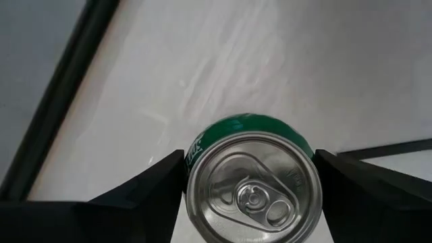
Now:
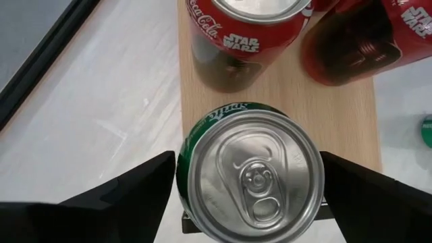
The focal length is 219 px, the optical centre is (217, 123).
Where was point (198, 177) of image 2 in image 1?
moved
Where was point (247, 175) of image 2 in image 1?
moved
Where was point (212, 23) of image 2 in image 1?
moved
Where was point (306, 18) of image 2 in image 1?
moved
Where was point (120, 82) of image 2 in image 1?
[214, 25]
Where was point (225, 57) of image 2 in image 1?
moved
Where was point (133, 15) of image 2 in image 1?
out of view
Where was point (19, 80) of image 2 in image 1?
[83, 41]
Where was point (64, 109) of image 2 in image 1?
[143, 75]
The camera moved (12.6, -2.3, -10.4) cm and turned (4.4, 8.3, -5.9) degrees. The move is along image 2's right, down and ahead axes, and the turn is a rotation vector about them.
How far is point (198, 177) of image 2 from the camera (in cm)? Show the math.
Match in image 1: it moved, so can't triangulate
Estimated depth ≈ 8.0 cm
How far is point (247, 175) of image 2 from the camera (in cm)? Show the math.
Match in image 1: it moved, so can't triangulate
Estimated depth ≈ 8.0 cm
